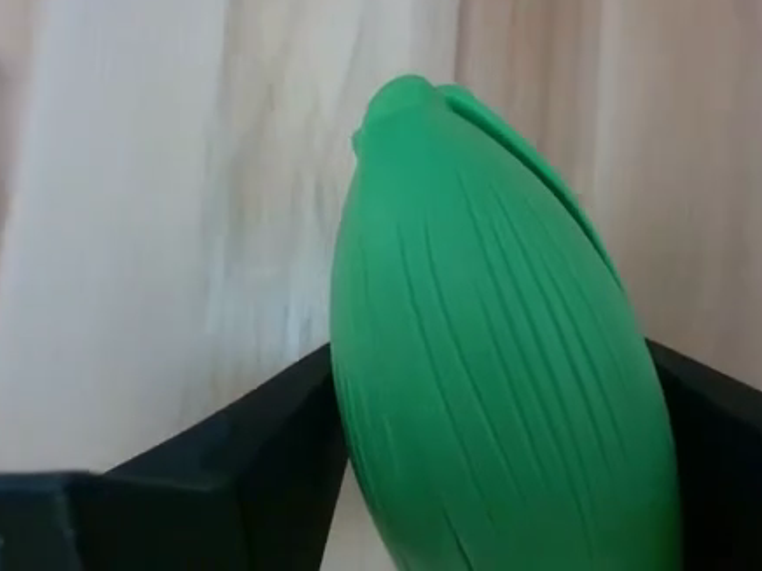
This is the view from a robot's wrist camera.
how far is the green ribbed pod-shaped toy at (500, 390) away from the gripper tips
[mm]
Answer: It's 39 mm.
